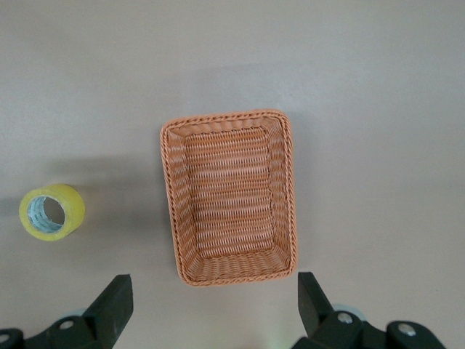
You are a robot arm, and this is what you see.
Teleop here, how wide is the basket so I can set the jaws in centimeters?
24.3 cm
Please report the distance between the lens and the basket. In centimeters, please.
59.4 cm
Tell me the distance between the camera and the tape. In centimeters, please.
58.1 cm
